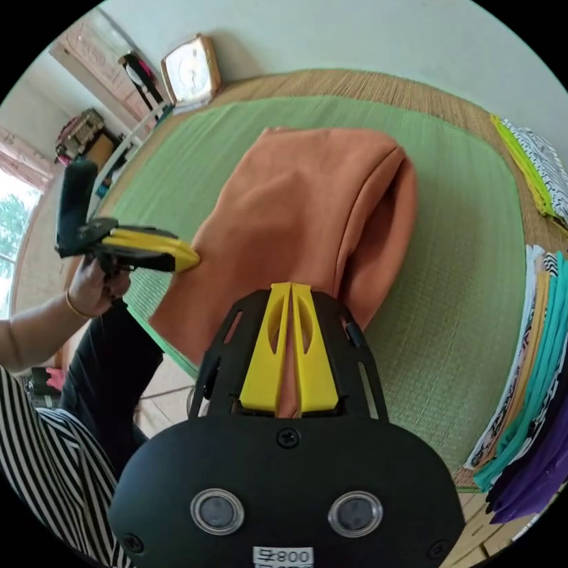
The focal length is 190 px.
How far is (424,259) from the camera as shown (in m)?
0.229

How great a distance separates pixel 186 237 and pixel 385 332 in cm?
40.9

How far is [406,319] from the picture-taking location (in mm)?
218

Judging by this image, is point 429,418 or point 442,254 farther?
point 442,254

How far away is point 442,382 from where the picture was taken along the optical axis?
0.180m

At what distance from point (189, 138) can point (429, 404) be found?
37.56 inches

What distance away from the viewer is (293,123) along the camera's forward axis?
0.391 meters

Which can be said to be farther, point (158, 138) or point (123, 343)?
point (158, 138)

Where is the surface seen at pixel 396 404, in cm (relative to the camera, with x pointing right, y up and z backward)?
(14.4, -15.4, -19.0)

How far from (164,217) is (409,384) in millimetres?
616

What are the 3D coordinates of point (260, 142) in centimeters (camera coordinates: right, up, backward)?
(-4.4, 25.5, -29.2)

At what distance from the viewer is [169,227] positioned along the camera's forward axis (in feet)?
1.351

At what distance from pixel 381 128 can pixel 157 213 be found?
607 mm

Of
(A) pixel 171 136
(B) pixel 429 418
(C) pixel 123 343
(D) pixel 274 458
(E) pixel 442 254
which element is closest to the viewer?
(D) pixel 274 458

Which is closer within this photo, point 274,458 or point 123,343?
point 274,458

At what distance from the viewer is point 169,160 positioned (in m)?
0.532

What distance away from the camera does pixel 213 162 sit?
0.437 m

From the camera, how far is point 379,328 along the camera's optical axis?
0.225 meters

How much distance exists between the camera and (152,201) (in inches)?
19.08

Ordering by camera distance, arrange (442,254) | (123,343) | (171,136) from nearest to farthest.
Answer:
(442,254), (123,343), (171,136)

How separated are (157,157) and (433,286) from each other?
3.184 ft

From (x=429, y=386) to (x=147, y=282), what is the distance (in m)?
0.550

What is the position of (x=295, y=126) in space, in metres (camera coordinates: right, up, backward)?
(0.026, 0.394, -0.387)
